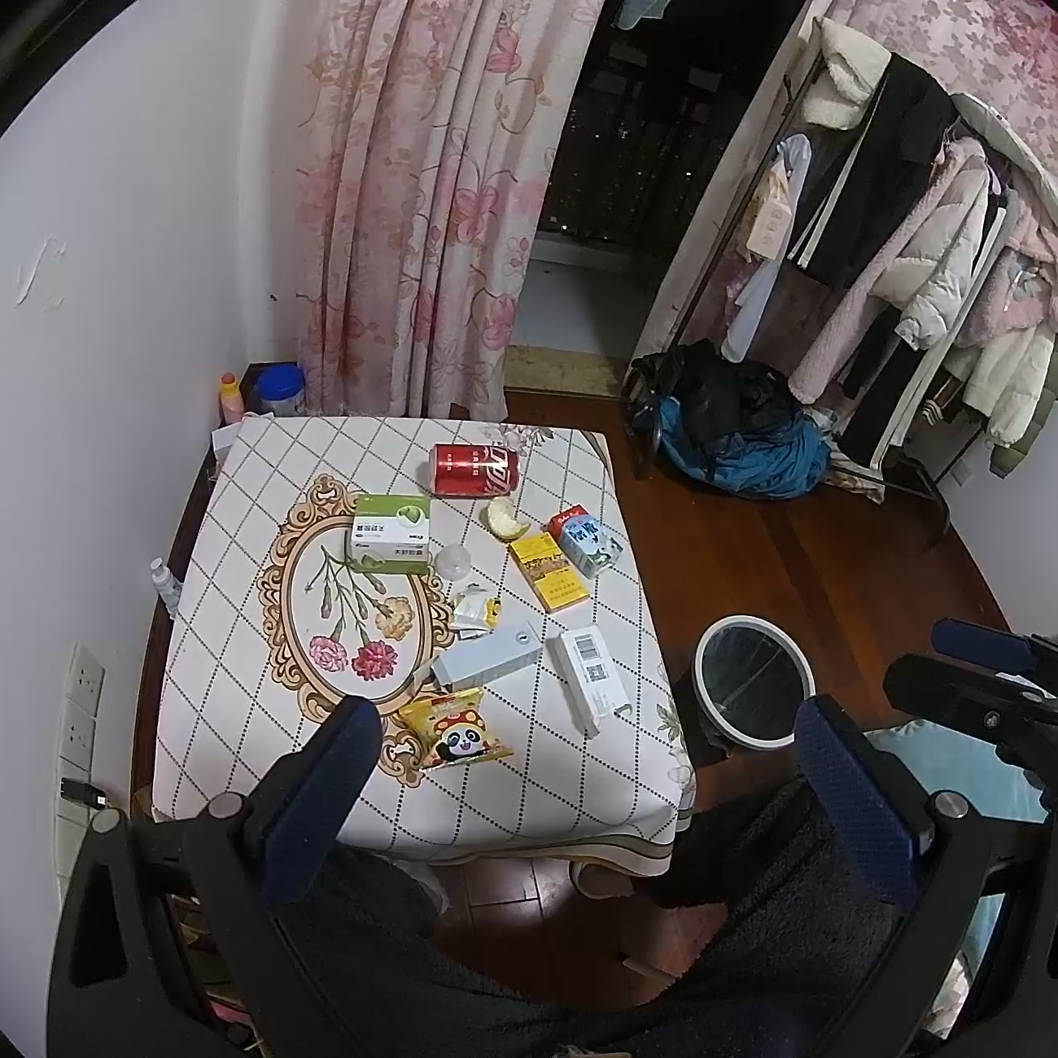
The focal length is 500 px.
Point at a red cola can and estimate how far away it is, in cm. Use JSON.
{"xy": [475, 470], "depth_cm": 59.1}
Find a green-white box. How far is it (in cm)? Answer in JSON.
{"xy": [390, 534], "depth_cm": 49.5}
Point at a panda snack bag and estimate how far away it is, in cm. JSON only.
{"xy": [457, 729], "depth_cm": 40.5}
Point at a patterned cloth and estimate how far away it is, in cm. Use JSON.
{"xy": [250, 505], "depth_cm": 52.5}
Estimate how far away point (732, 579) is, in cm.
127.4
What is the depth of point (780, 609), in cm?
125.6
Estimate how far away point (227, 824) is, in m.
0.059
